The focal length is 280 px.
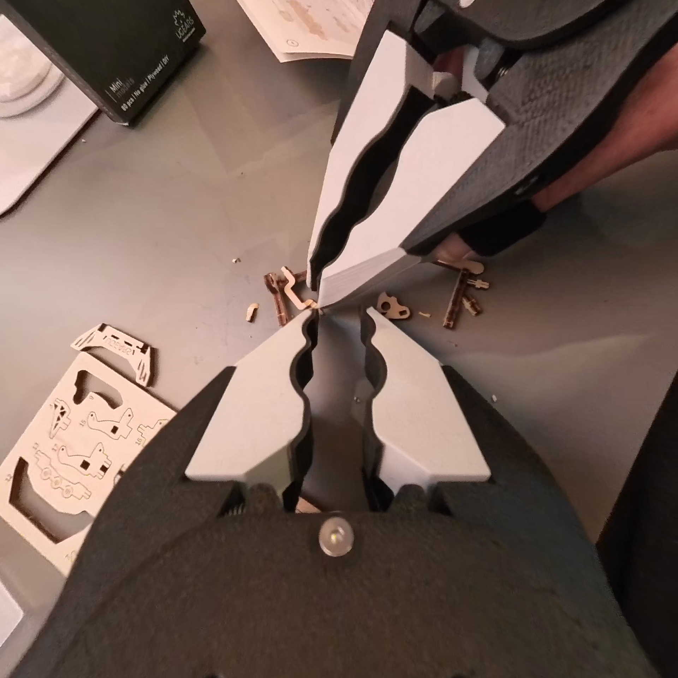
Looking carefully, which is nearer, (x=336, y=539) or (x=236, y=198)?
(x=336, y=539)

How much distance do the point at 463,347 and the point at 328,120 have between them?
0.552 feet

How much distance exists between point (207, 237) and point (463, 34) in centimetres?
15.3

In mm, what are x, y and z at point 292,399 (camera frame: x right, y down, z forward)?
(-13, 17, 81)

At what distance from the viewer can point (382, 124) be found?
100 millimetres

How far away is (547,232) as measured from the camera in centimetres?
15.1

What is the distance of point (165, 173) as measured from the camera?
0.635 feet

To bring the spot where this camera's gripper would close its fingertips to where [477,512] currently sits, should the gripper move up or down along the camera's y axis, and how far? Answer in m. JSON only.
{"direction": "down", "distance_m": 0.050}

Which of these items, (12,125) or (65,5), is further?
(12,125)

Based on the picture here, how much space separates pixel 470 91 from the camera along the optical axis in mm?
100

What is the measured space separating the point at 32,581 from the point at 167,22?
13.37 inches

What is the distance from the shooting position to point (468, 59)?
100 millimetres

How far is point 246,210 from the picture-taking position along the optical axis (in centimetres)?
17.9

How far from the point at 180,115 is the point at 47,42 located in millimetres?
67

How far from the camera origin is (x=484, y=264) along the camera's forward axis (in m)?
0.15

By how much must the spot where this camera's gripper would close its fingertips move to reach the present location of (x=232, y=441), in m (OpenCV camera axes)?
(-0.026, 0.041, -0.082)

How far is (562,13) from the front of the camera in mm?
58

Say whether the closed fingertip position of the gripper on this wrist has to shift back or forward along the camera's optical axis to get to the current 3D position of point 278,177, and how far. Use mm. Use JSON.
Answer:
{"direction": "forward", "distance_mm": 29}

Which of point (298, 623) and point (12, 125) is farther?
point (12, 125)

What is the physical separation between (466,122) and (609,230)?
12.5cm

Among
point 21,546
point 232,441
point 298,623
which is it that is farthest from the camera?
point 21,546

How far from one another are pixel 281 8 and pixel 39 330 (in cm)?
24.2

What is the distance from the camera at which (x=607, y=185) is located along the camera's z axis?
0.15 metres

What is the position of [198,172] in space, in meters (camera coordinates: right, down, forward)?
(-0.094, -0.111, 0.190)

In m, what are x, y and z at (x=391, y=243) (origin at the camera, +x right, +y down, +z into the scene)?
(0.018, -0.033, 0.099)

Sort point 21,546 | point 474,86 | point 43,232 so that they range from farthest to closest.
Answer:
1. point 43,232
2. point 21,546
3. point 474,86

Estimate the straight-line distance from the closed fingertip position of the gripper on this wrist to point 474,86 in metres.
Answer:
0.10
